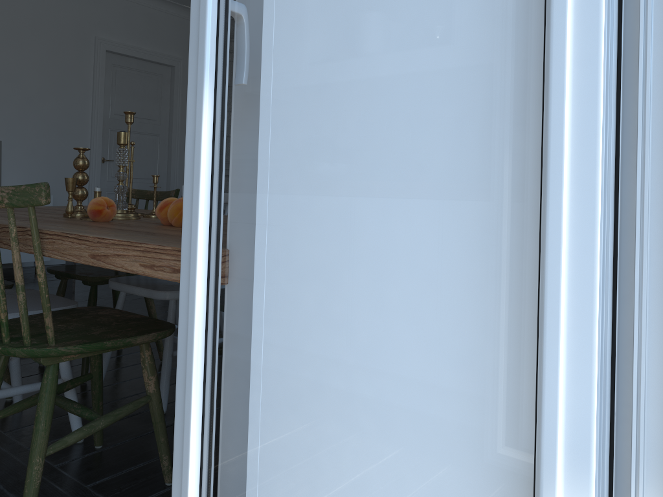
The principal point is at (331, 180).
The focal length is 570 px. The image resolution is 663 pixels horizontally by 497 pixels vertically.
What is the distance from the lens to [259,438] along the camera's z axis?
1422 cm

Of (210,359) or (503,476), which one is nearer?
(210,359)

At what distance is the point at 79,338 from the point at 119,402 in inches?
35.9

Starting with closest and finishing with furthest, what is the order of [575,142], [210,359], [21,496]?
[575,142]
[21,496]
[210,359]

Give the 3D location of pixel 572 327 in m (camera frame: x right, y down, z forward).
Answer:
(0.21, 0.13, 0.49)

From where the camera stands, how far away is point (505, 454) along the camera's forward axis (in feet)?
49.0

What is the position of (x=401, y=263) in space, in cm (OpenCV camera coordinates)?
(204, 242, 1658)

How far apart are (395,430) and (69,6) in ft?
43.6

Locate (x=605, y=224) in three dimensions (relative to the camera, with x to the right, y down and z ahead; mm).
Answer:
(238, 39, 496)

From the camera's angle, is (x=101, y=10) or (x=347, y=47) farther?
(x=347, y=47)

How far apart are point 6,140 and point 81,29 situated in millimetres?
1442

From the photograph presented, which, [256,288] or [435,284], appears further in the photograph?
[435,284]

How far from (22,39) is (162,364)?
4.79 m

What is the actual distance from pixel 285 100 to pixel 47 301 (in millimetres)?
15000

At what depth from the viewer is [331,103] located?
16458 millimetres

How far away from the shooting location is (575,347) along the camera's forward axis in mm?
484

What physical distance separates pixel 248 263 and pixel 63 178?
9.80m

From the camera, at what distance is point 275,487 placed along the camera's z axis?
45.4 ft

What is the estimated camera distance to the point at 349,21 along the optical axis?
16.2 m

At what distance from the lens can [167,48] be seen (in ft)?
23.0

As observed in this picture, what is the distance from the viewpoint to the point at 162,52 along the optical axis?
22.8ft

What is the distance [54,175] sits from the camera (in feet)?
19.4

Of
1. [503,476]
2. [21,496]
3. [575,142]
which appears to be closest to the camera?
[575,142]
